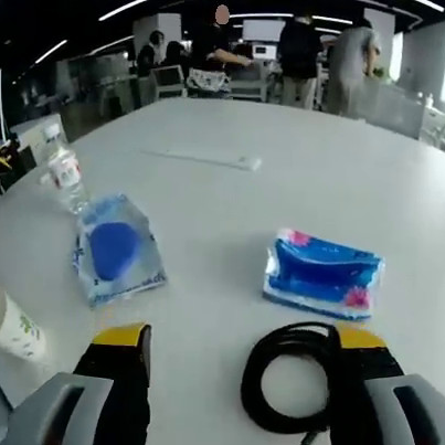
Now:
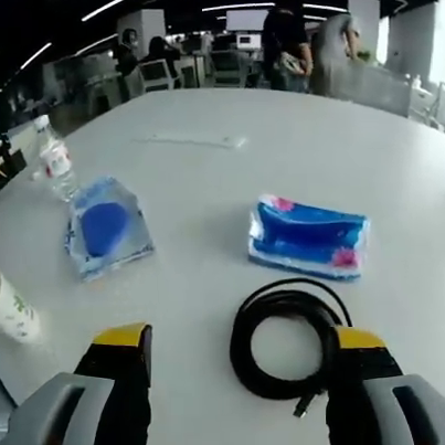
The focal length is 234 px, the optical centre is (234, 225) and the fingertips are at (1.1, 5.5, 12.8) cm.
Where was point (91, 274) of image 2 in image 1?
[100, 300]
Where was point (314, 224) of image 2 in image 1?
[329, 264]
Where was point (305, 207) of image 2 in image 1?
[320, 241]
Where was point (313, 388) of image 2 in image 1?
[318, 424]
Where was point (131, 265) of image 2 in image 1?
[143, 295]
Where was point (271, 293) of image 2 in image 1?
[283, 333]
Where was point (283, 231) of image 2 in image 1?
[298, 268]
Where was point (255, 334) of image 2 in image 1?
[266, 371]
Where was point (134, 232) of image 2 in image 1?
[145, 257]
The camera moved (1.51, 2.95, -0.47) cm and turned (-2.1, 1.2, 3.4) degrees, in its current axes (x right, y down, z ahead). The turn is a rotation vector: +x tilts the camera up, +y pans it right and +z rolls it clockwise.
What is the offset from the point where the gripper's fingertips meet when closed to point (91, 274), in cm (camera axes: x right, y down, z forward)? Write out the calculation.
In image 1: (100, 300)
Lens distortion: too large to triangulate
Depth by eye ~ 23.2 cm
Right of the camera ~ -16.8 cm
Down from the camera ~ 5.7 cm
Offset = (right, down, depth) - fingertips = (-16.8, 5.7, 23.2) - (1.1, 5.5, 12.8) = (-17.9, 0.2, 10.4) cm
Between the fingers? no
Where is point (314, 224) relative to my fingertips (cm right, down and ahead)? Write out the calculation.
In image 1: (329, 264)
Lens distortion: too large to triangulate
Depth by eye ~ 25.3 cm
Right of the camera ~ 8.9 cm
Down from the camera ~ -0.1 cm
Offset = (right, down, depth) - fingertips = (8.9, -0.1, 25.3) - (1.1, 5.5, 12.8) = (7.8, -5.6, 12.5) cm
Between the fingers? no
